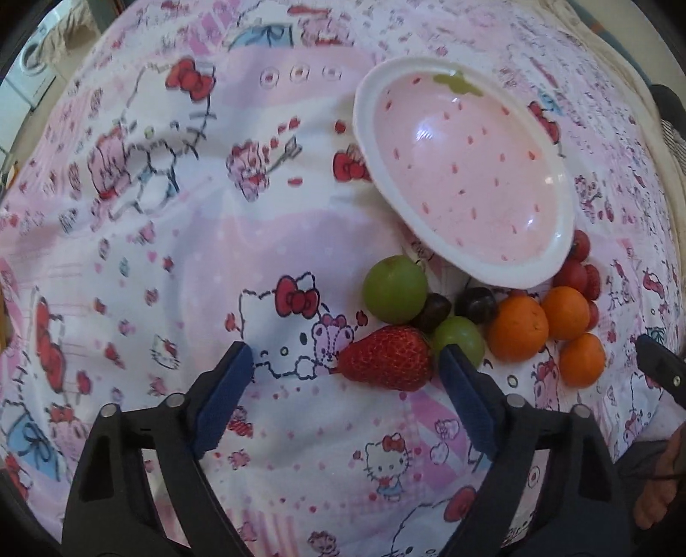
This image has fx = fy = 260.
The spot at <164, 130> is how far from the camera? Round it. Roughly 0.12 meters.
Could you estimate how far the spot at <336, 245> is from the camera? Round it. Roughly 0.13 meters.
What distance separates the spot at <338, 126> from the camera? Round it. Roughly 0.15 meters.
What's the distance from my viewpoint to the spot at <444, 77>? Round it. Roughly 0.17 meters.
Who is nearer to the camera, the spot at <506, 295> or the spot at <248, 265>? The spot at <248, 265>.
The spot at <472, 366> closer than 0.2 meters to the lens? Yes.
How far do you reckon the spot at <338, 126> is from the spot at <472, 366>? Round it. Roughly 0.15 meters.
